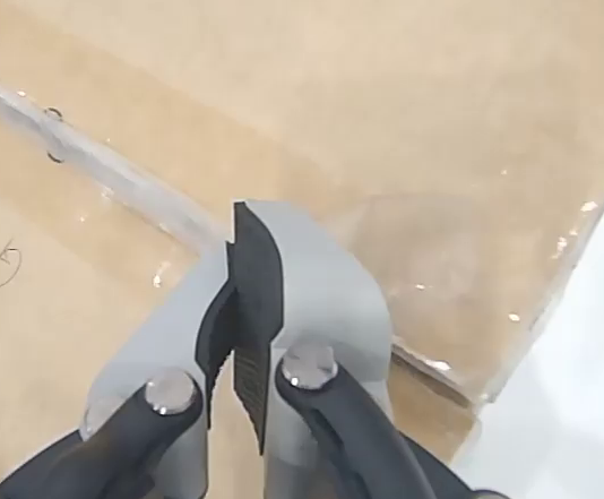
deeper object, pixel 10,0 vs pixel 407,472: Pixel 10,0
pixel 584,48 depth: 0.131 metres
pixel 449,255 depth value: 0.134 metres
